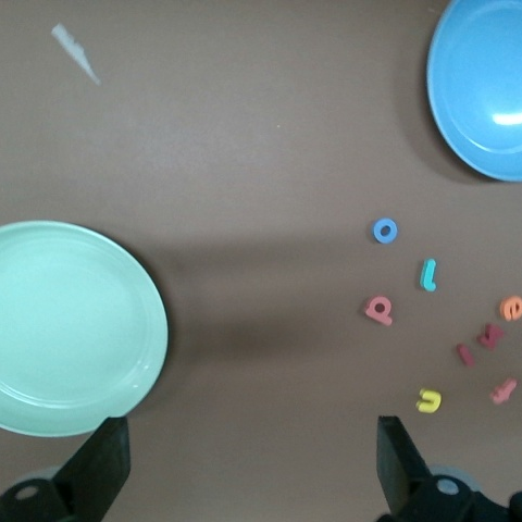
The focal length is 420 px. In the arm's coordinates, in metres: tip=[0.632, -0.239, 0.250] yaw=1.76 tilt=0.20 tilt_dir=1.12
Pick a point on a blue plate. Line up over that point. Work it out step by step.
Blue plate: at (520, 70)
Where the gripper would land: (227, 276)
Gap right in the image ~ 0.302 m
Gap up in the image ~ 0.197 m
Image right, in the arm's axes = (cos(yaw), sin(yaw)) = (cos(1.76), sin(1.76)) = (-0.188, 0.982)
Image up, in the arm's axes = (-sin(yaw), cos(yaw)) = (-0.982, -0.188)
Move = gap right * image right + gap up * image up = 0.302 * (-0.188, 0.982) + 0.197 * (-0.982, -0.188) = (-0.250, 0.260) m
New position = tip + move = (0.632, -0.239) + (-0.250, 0.260) = (0.382, 0.021) m
Length of the move = sqrt((-0.250)**2 + 0.260**2) = 0.361 m
Lined up already (within 0.02 m)? 0.361 >= 0.02, so no
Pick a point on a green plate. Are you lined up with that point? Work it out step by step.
Green plate: at (49, 328)
Where the gripper would land: (227, 276)
Gap right in the image ~ -0.165 m
Gap up in the image ~ -0.039 m
Image right, in the arm's axes = (cos(yaw), sin(yaw)) = (cos(1.76), sin(1.76)) = (-0.188, 0.982)
Image up, in the arm's axes = (-sin(yaw), cos(yaw)) = (-0.982, -0.188)
Move = gap right * image right + gap up * image up = -0.165 * (-0.188, 0.982) + (-0.039) * (-0.982, -0.188) = (0.069, -0.155) m
New position = tip + move = (0.632, -0.239) + (0.069, -0.155) = (0.701, -0.394) m
Length of the move = sqrt(0.069**2 + (-0.155)**2) = 0.170 m
Lined up (within 0.02 m)? 0.170 >= 0.02, so no
